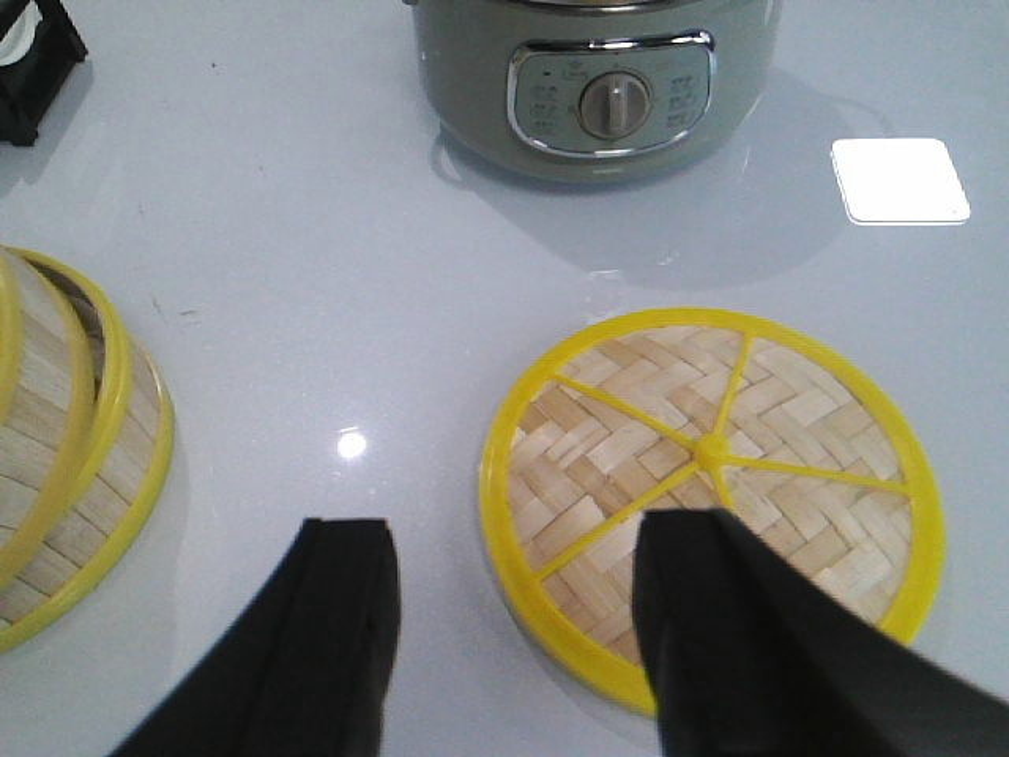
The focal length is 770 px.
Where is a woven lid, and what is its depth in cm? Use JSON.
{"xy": [659, 409], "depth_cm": 39.0}
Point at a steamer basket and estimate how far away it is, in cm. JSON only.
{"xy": [123, 466], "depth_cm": 38.0}
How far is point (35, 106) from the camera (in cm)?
59.6
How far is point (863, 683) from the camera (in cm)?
6.8
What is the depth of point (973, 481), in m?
0.399
